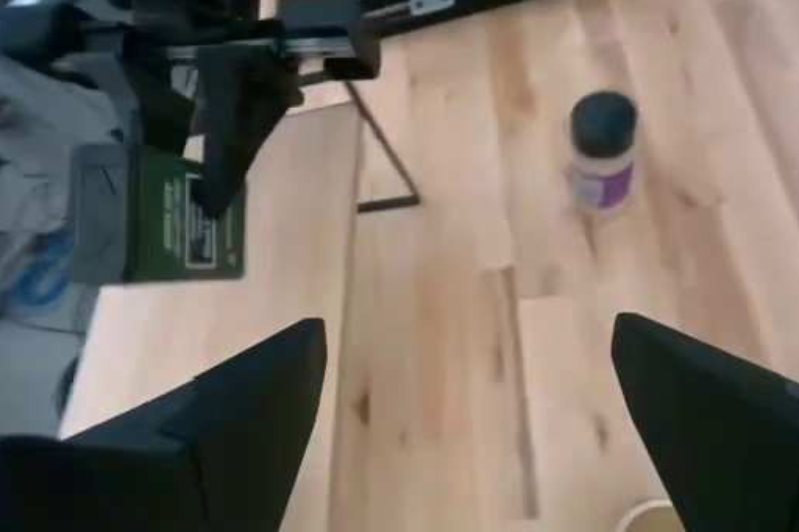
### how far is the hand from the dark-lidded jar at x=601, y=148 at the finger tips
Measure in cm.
28

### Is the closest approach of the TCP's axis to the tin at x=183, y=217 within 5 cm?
no

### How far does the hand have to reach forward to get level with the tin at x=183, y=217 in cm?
12

